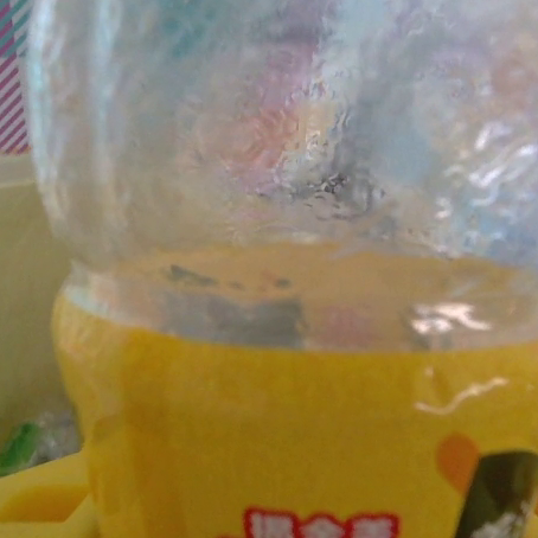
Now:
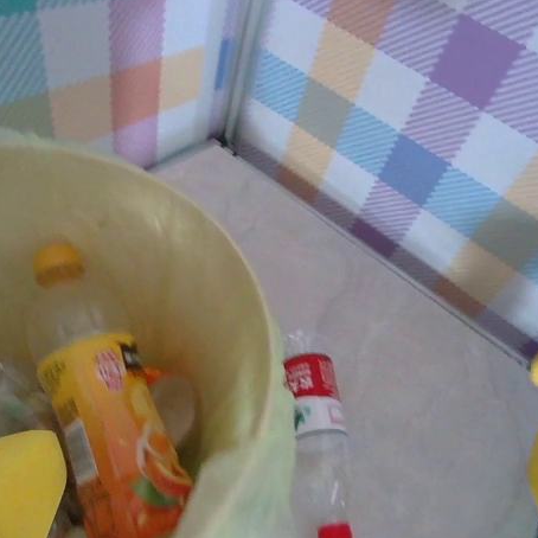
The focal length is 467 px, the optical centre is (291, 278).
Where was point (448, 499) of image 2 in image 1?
out of view
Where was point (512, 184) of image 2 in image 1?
out of view
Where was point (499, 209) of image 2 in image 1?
out of view
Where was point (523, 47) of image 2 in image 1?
out of view
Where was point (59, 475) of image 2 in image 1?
on the gripper
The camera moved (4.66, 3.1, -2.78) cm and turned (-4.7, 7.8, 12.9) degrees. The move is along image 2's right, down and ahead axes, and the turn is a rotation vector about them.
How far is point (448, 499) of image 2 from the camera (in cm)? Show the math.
Match in image 1: out of view, so can't triangulate
Depth ≈ 52.4 cm
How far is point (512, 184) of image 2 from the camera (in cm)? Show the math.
Match in image 1: out of view, so can't triangulate
Depth ≈ 64.3 cm
